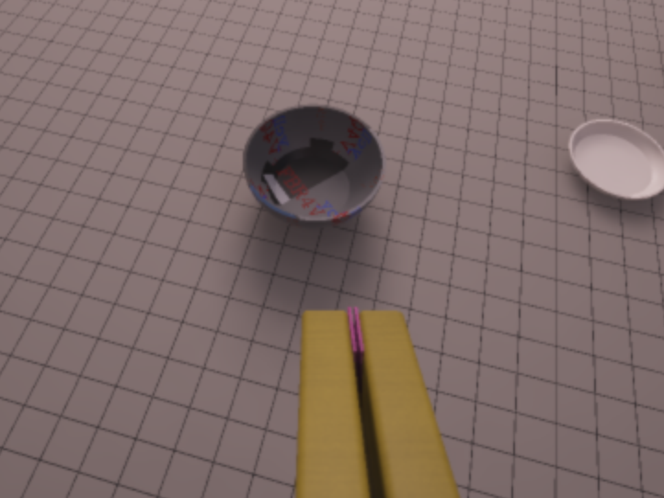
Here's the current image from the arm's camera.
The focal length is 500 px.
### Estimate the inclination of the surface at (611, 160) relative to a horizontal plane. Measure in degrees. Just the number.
0

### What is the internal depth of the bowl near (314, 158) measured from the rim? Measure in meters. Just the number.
0.033

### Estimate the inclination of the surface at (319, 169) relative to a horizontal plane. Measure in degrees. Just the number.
0

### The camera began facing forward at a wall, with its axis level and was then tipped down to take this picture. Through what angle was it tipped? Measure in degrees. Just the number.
64

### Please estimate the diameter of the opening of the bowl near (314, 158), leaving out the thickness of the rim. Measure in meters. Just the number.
0.086

